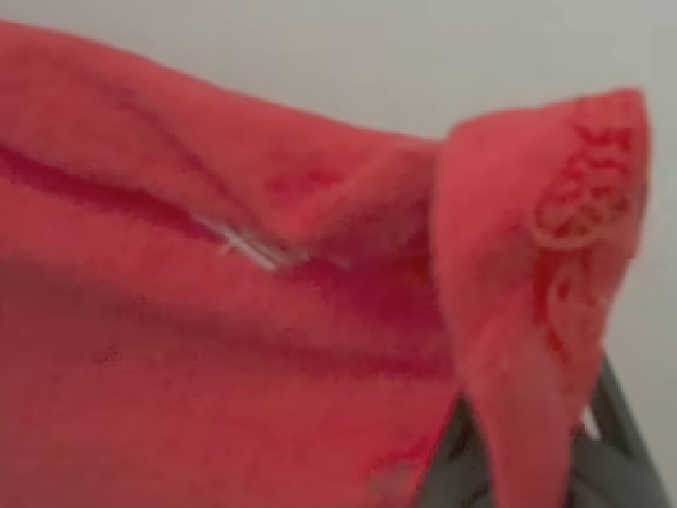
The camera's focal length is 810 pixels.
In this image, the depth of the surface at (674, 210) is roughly 0.215 m.
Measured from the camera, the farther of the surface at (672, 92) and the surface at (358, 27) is the surface at (358, 27).
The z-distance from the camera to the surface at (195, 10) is 0.254 m.
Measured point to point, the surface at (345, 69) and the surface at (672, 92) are 0.094 m apart.
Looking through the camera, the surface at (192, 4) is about 0.254 m away.
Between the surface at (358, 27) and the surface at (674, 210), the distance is 0.103 m.
